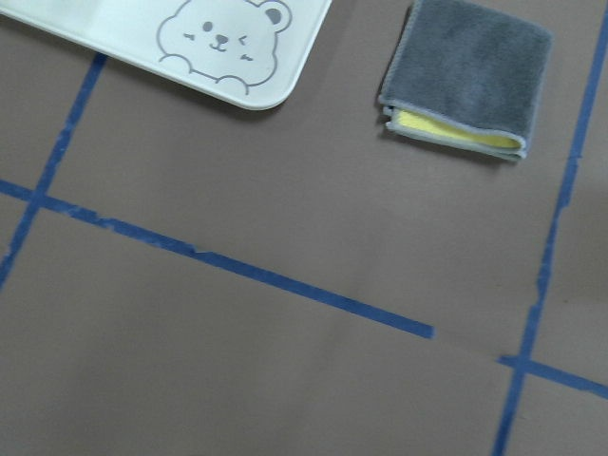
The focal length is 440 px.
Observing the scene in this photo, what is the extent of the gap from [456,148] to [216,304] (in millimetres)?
230

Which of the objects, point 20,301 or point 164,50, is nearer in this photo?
point 20,301

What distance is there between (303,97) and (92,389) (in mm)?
275

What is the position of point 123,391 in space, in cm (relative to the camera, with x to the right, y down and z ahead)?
(-13.1, 12.0, 31.8)

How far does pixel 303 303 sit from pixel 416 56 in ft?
0.722

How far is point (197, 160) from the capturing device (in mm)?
349

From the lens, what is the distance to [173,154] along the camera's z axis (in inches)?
13.73

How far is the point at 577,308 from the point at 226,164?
0.300 m

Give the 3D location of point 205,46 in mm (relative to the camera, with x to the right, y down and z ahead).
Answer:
(-82, -150, 364)

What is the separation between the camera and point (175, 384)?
1.052ft

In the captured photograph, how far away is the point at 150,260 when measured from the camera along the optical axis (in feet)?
1.096

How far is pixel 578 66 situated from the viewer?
38.1cm

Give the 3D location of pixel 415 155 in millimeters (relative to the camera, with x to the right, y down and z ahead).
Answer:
(90, -58, 360)

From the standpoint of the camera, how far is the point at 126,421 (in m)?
0.315

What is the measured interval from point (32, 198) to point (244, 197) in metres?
0.162

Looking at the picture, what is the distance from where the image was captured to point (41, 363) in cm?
31.8

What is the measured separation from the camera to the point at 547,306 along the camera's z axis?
34.5 centimetres

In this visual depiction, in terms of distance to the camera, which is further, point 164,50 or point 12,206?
point 164,50

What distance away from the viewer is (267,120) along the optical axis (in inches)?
14.08

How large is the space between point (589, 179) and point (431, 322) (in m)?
0.181
